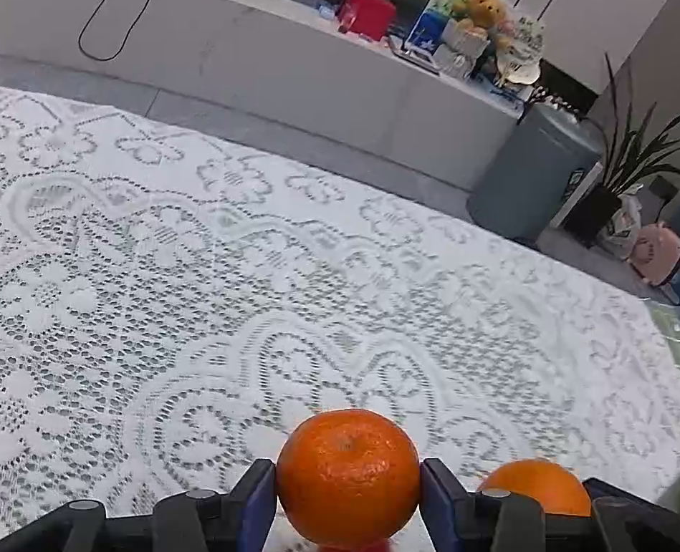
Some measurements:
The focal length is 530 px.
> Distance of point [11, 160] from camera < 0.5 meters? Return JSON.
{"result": true}
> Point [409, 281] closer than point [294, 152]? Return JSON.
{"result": true}
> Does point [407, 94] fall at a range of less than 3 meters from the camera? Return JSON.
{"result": true}
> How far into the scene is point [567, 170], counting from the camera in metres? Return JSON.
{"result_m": 1.400}
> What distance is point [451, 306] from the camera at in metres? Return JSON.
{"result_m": 0.405}
